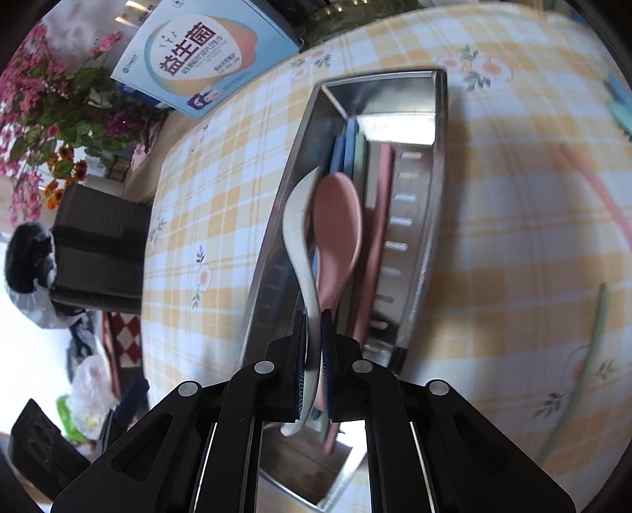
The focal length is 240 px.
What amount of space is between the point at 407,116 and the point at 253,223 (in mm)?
158

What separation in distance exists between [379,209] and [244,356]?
127 millimetres

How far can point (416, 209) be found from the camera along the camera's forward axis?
0.139 meters

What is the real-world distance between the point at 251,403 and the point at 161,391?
338 millimetres

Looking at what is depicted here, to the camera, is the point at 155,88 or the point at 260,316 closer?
the point at 260,316

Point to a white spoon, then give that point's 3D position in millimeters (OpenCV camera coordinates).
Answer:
[296,237], at (-8, -13, 129)

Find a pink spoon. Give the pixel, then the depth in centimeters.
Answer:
(336, 233), 13.9 centimeters

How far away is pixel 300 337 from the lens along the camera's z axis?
0.099 meters

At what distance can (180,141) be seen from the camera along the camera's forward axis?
1.234 ft

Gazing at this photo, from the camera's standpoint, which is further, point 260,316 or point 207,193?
point 207,193

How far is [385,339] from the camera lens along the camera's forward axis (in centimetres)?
13.6

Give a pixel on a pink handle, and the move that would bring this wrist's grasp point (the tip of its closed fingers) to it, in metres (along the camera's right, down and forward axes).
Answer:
(379, 221), offset (0.042, -0.062, 0.019)

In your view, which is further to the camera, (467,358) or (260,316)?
(260,316)

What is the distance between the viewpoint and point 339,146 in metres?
0.169

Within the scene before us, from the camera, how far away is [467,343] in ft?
0.361

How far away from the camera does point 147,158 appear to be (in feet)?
2.007

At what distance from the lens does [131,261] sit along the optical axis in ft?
1.695

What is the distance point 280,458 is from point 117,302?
577mm

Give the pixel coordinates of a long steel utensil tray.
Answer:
(423, 221)

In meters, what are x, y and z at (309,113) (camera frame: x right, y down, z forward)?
(-0.002, -0.103, 0.147)

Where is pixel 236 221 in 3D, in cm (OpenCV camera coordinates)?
(-7.4, -4.0, 22.8)
